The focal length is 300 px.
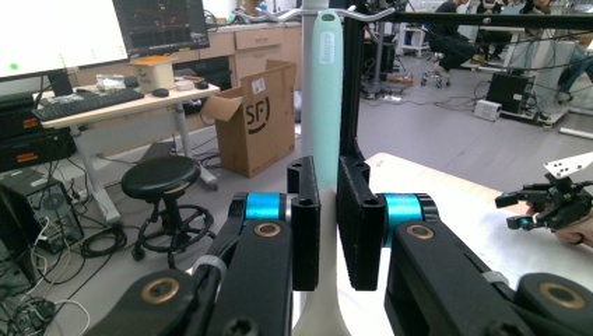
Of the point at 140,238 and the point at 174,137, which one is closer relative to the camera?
the point at 140,238

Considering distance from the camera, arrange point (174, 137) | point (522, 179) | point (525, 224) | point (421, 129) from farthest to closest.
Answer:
point (421, 129)
point (174, 137)
point (522, 179)
point (525, 224)

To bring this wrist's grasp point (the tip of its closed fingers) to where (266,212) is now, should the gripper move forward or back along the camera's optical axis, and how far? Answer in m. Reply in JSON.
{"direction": "back", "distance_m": 0.033}

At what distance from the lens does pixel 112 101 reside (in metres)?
1.46

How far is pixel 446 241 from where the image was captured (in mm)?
66

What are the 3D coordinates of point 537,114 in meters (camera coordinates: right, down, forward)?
(2.356, -0.529, 2.942)

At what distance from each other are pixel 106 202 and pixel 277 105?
1195 mm

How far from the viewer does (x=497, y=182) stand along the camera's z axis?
81.52 inches

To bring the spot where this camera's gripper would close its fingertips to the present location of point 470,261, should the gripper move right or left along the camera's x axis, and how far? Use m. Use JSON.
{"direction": "right", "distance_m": 0.026}

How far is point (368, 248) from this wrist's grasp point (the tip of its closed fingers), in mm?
38

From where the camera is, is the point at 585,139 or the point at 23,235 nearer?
the point at 23,235

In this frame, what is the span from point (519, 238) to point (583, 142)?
2893 millimetres

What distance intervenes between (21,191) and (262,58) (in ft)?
7.49

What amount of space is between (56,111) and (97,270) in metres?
0.74

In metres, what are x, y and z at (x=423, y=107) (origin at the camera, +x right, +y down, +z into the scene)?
(1.462, -0.707, 3.505)

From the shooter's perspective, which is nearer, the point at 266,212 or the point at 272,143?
the point at 266,212

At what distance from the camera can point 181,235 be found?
55.75 inches

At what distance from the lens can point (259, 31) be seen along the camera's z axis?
290.9cm

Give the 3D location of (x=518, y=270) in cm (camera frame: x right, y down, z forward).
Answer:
(39.4, 18.2, 53.5)

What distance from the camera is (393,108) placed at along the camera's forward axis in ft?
11.43

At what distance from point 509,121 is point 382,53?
199.9cm

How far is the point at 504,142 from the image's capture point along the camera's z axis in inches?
103.88

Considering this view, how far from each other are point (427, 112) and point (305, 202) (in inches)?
142.53

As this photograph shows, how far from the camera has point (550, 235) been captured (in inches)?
24.15

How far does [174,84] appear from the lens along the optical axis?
5.552ft

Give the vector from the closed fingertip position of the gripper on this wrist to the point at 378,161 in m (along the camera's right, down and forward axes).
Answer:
(0.241, -0.027, 0.820)

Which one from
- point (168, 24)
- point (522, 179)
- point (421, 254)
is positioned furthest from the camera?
point (522, 179)
